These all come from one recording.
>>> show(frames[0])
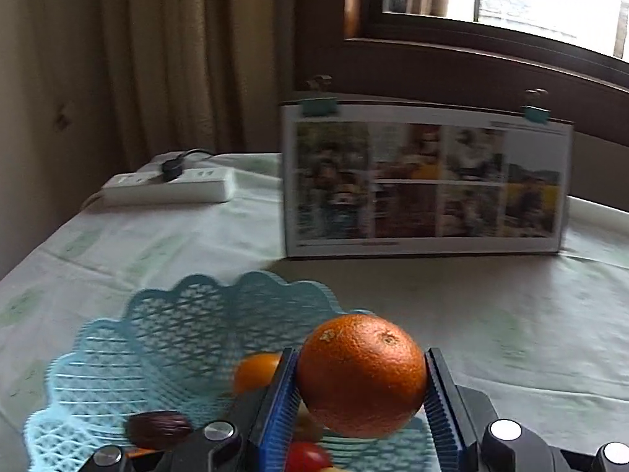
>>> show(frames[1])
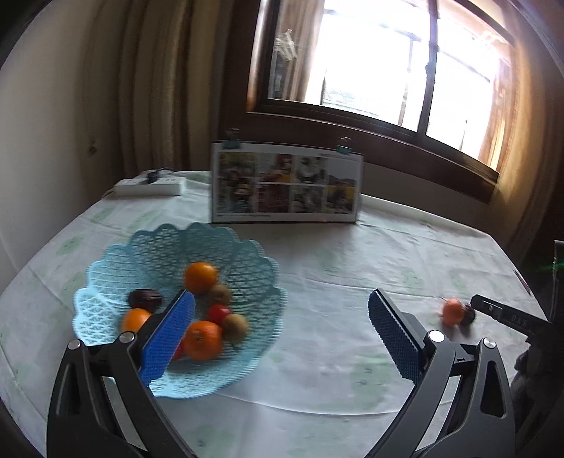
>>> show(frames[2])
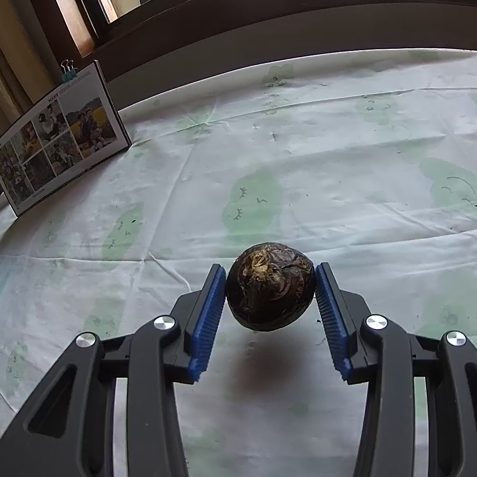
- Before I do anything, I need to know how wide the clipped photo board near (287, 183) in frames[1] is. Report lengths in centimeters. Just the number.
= 14.0
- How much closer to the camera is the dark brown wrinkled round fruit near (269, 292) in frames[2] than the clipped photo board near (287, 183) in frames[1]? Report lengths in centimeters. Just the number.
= 27.8
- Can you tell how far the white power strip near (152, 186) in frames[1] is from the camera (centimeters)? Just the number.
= 43.1
